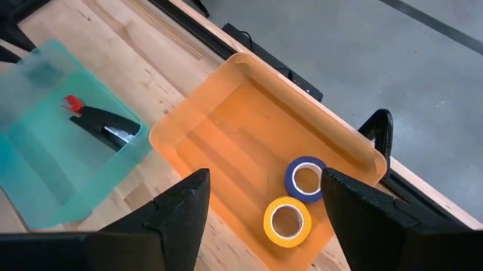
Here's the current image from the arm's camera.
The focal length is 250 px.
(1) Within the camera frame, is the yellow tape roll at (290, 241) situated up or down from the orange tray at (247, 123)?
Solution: Down
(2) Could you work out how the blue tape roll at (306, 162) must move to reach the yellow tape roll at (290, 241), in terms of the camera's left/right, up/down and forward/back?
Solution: Left by 1.1 in, down by 3.7 in, back by 1.4 in
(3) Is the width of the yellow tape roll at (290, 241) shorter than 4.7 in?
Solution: Yes
